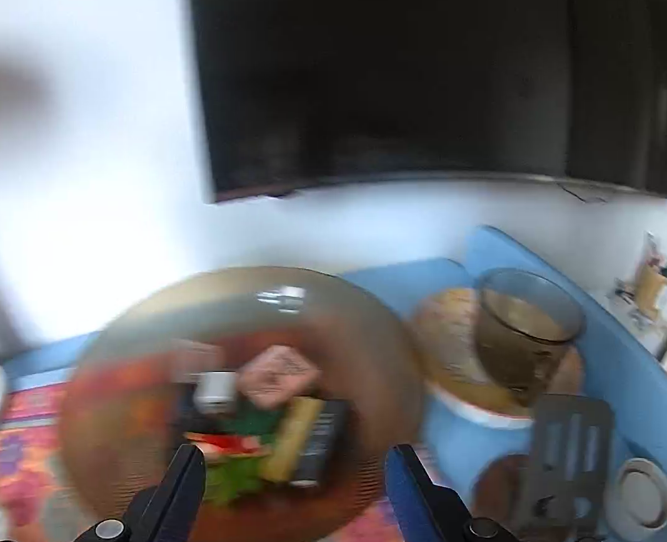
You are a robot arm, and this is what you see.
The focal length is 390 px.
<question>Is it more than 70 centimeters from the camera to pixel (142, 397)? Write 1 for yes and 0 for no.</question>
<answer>0</answer>
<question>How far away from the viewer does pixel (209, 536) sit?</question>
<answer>17.8 centimeters</answer>
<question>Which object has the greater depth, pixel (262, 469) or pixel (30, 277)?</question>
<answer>pixel (30, 277)</answer>
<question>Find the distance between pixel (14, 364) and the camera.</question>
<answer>35.1 centimeters</answer>
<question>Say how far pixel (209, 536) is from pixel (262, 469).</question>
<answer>6.7 centimeters</answer>
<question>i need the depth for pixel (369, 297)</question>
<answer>32.3 centimeters</answer>
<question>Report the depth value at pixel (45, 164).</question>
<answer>30.4 centimeters</answer>
